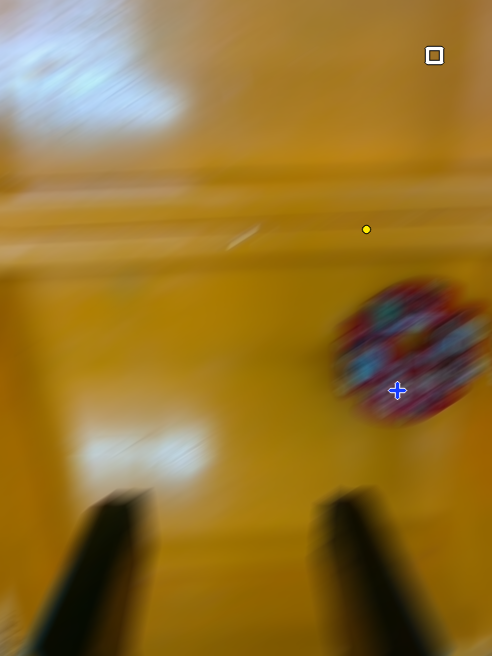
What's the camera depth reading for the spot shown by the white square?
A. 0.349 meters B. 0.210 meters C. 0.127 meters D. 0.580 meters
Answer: B
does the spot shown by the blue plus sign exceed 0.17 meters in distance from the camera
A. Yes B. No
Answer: A
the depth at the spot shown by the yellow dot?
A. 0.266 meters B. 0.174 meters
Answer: B
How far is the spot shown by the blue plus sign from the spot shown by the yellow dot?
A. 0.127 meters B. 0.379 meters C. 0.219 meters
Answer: A
